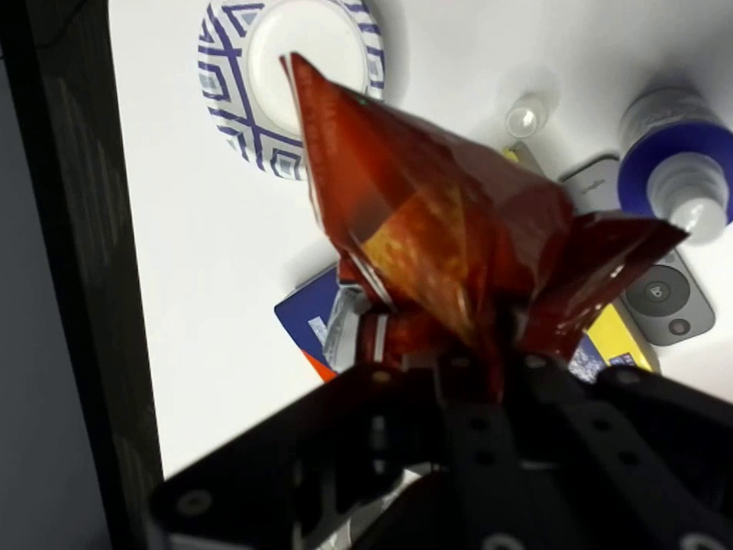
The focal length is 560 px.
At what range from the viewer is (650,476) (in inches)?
3.33

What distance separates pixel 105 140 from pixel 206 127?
1.219 m

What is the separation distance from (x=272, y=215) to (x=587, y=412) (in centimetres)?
41.4

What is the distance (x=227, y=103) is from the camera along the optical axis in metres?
0.436

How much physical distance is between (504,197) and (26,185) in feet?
5.616

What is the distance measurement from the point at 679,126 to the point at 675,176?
0.031m

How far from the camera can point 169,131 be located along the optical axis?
496mm

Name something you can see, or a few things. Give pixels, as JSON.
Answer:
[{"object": "glossy red film snack packet", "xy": [434, 206]}]

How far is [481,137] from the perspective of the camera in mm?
394

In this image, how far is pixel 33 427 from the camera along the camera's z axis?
5.447 feet

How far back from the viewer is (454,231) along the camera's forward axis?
0.141 meters

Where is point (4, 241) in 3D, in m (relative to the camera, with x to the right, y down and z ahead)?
(-0.976, -0.089, 1.501)

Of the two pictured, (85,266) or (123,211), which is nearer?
(123,211)

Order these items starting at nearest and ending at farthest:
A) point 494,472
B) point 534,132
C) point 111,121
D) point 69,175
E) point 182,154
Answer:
1. point 494,472
2. point 534,132
3. point 182,154
4. point 111,121
5. point 69,175

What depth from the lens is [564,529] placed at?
8.2 centimetres

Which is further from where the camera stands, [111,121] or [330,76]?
[111,121]

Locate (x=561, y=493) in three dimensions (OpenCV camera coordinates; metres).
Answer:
(0.031, 0.035, 0.090)

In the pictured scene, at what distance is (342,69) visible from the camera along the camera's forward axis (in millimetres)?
409
